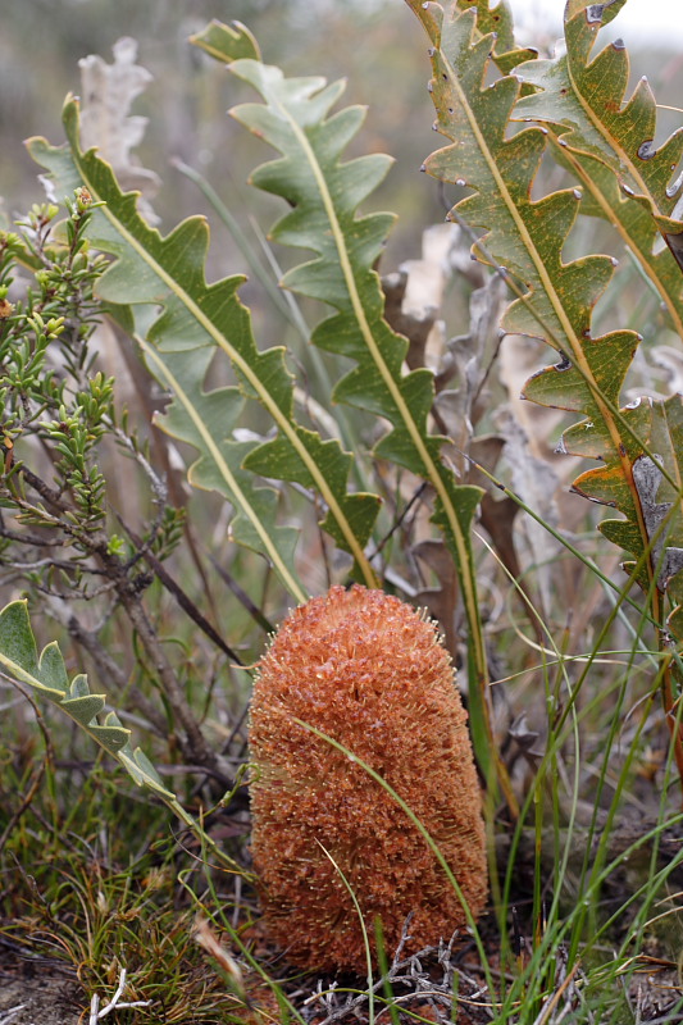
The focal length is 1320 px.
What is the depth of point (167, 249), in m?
0.452
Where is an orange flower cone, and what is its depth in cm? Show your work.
Pixel: (342, 802)
Opposite edges: (354, 587), (362, 971)
Size in the image = √((362 - 354)² + (971 - 587)²) = 384 px
Real size ≈ 11.3 cm
Depth = focal length × real size / size in the image = 1320 × 11.3 / 384 = 38.8 cm
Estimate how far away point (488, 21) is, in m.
0.437
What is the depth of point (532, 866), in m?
0.454
